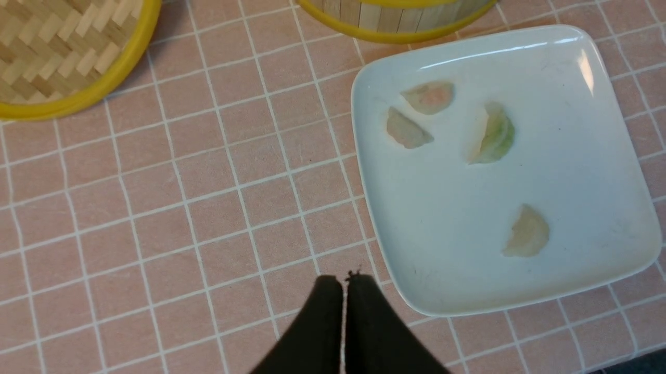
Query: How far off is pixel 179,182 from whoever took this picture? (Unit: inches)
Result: Roughly 16.4in from the viewpoint.
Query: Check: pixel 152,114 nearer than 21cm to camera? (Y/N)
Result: N
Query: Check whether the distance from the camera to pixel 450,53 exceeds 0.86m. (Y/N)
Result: N
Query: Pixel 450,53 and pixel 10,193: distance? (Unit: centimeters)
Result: My estimate is 41.0cm.
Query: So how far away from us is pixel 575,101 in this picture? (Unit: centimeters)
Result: It's roughly 43.5cm from the lens.
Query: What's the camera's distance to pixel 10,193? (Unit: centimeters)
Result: Close to 41.1cm.
